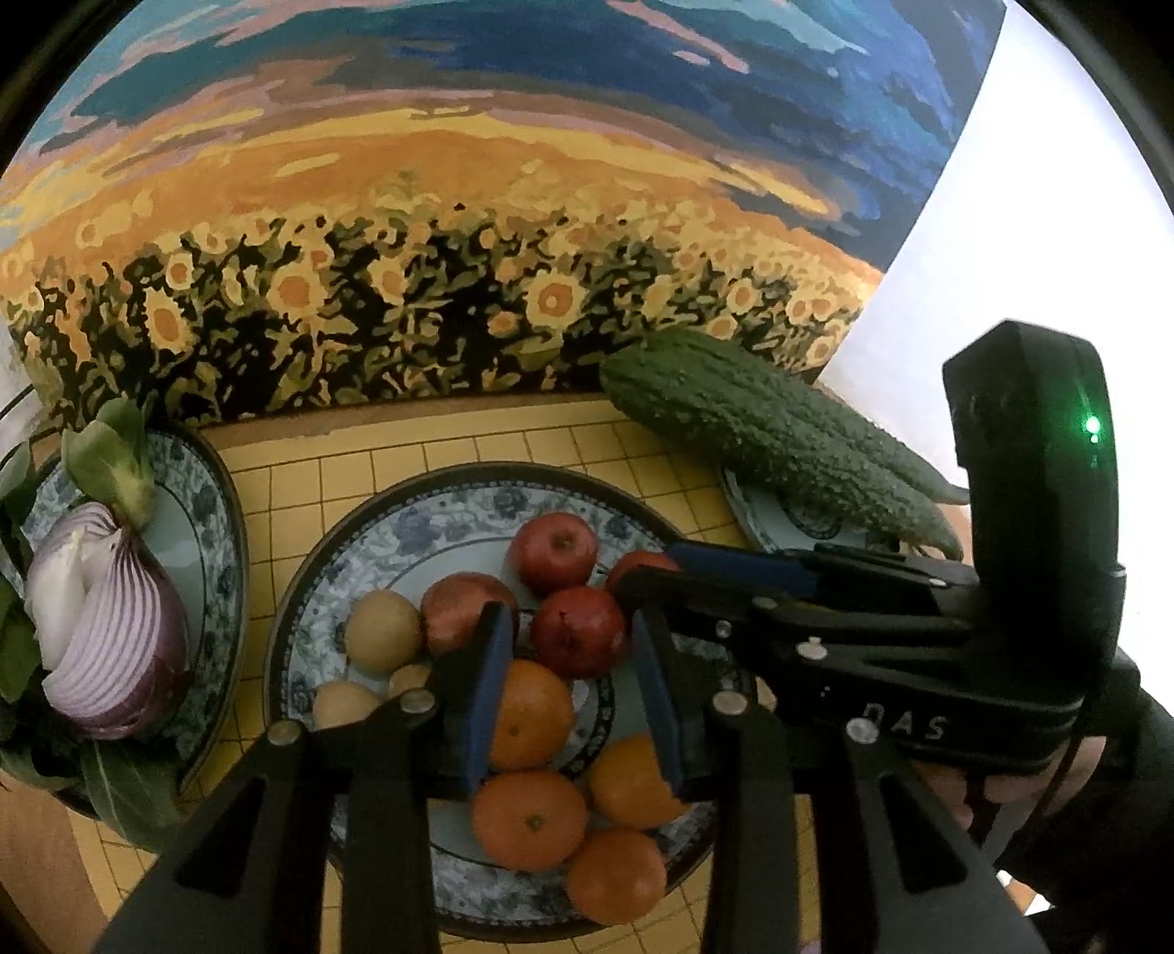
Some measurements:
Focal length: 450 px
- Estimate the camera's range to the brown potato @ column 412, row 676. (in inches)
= 4.9
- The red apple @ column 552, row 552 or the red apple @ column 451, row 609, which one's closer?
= red apple @ column 451, row 609
